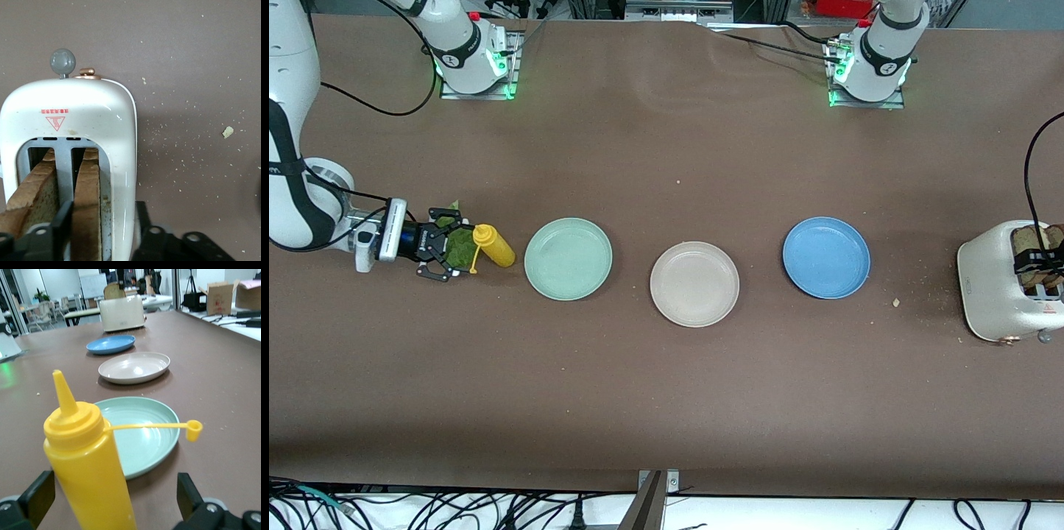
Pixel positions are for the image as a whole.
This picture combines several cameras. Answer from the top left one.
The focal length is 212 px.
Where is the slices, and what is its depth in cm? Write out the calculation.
Pixel: (87, 206)
Opposite edges: (74, 205), (100, 204)
Apparent span = sqrt((100 - 74)^2 + (205 - 204)^2) = 26 px
Real span ≈ 1.8 cm
Distance from the camera = focal length * real span / apparent span = 212 * 1.8 / 26 = 14.7 cm
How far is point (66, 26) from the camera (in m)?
0.318
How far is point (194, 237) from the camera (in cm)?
10.5
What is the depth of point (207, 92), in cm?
32.4
